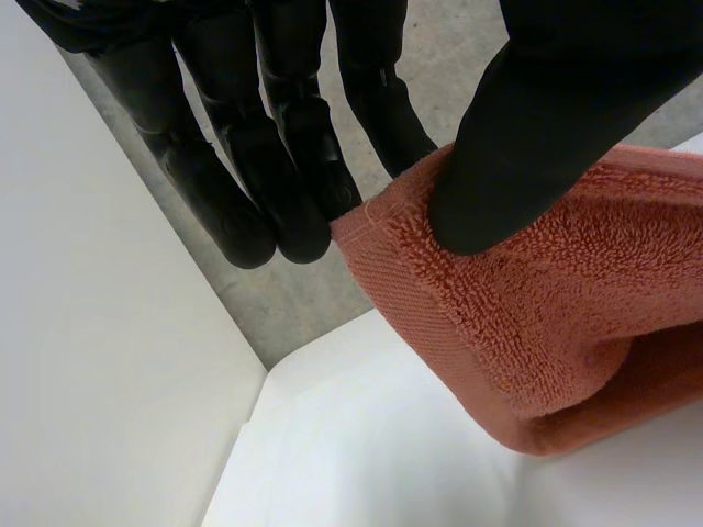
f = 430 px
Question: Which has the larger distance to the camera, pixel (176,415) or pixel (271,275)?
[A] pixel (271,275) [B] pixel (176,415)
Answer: [A]

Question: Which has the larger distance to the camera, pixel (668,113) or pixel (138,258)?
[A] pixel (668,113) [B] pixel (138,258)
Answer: [A]

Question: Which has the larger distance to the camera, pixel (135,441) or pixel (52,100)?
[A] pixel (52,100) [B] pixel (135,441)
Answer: [A]

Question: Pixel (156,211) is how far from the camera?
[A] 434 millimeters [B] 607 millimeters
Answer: [B]

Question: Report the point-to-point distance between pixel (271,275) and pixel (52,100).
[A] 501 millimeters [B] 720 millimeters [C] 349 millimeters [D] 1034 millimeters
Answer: [C]

